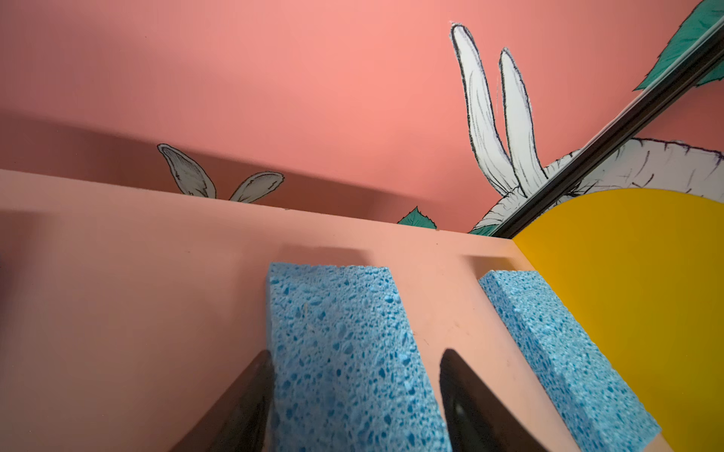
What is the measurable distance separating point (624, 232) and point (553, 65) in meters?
0.301

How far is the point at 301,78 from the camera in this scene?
32.2 centimetres

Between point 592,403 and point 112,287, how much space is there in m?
0.270

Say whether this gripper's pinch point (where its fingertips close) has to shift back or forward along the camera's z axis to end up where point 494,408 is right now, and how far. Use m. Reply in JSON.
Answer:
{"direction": "back", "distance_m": 0.029}

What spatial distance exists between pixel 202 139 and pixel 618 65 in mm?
661

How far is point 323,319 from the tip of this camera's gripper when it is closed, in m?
0.026

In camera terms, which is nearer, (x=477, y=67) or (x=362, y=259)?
(x=362, y=259)

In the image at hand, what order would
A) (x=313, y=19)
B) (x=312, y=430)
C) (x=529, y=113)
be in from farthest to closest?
(x=529, y=113)
(x=313, y=19)
(x=312, y=430)

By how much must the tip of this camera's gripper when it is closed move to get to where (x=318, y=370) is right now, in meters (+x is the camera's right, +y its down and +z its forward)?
(-0.013, 0.005, 0.005)

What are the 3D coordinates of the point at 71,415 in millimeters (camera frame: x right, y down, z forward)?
(-88, 58, 79)

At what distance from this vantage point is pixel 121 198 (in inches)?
5.13

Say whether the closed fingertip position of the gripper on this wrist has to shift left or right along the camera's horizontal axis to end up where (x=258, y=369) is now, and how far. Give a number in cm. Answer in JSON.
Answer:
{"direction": "left", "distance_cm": 3.0}

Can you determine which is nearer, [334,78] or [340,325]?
[340,325]

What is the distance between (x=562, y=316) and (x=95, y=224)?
1.041 ft

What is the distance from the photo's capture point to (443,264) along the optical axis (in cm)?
21.3

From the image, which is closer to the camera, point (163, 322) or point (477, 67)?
point (163, 322)

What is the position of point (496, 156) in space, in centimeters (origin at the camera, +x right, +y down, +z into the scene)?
(28.1, -11.4, 50.4)

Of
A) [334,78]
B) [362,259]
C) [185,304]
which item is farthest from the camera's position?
[334,78]

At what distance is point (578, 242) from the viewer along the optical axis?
25.3cm

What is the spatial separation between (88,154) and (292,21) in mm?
295

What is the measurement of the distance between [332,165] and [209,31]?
220mm

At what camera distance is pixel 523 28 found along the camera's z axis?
35.1 centimetres

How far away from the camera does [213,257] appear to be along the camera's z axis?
0.430ft

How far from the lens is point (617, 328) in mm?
223

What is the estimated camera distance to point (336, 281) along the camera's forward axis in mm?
133

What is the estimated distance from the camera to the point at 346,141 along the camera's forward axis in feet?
1.310

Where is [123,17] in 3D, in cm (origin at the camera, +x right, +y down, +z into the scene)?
(-22.1, -18.0, 24.2)
